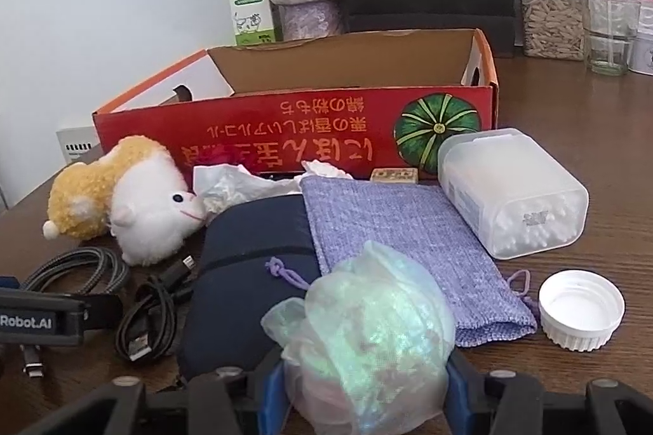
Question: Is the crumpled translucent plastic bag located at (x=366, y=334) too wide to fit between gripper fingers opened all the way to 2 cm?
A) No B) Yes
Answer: B

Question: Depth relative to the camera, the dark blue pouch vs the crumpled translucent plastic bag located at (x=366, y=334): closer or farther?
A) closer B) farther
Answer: B

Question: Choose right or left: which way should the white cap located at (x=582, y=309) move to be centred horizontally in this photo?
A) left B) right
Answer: A

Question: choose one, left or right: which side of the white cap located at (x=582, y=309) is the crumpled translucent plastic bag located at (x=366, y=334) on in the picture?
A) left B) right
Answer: A

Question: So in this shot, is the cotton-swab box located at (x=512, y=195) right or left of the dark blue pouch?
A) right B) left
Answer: A

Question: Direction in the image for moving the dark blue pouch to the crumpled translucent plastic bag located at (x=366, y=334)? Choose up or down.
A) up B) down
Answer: B

